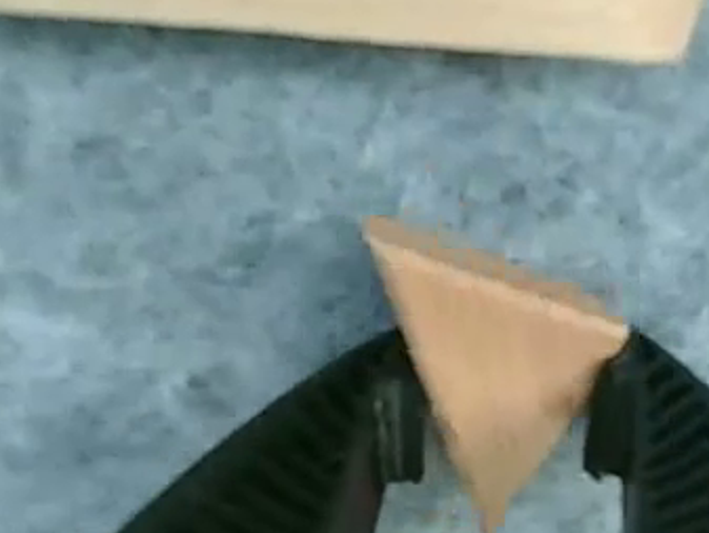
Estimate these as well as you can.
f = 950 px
Q1. Depth to point 527,93, please. Answer in millimetres.
A1. 93 mm

Q2. How far does the camera sit from point 304,416? Answer in millimetres.
A2. 105 mm

Q3. Point 322,403 is how far from the camera? Answer in millimetres.
A3. 107 mm

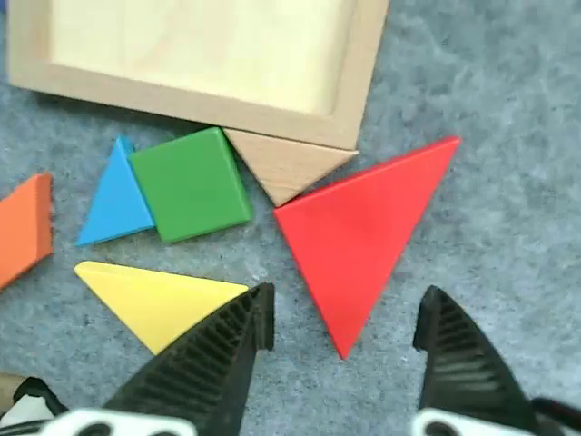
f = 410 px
Q4. Depth to point 488,100, please. Answer in millimetres.
A4. 135 mm

Q5. How far does the camera sit from the wooden tray at 357,73? Answer in millimetres.
A5. 128 mm

Q6. The tan triangle at 290,163 is how far from the camera? Answer in millimetres.
A6. 142 mm

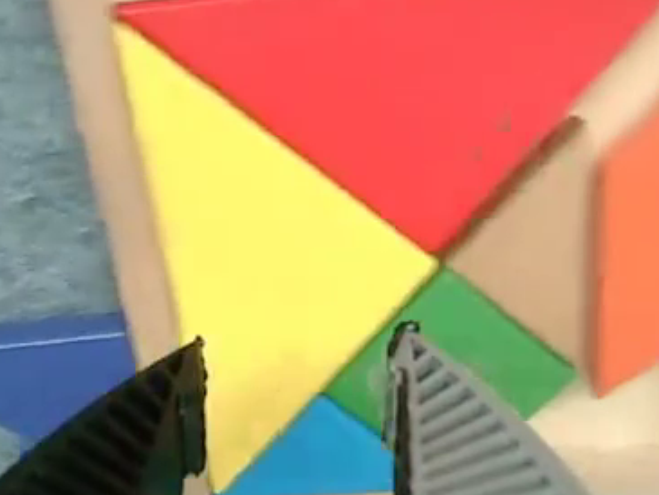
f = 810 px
Q7. Depth to point 658,318, please. Answer in millimetres.
A7. 158 mm

Q8. How far does the camera sit from the tray at 118,159? Answer in millimetres.
A8. 139 mm

Q9. Point 275,165 is how far from the camera? Answer in millimetres.
A9. 139 mm

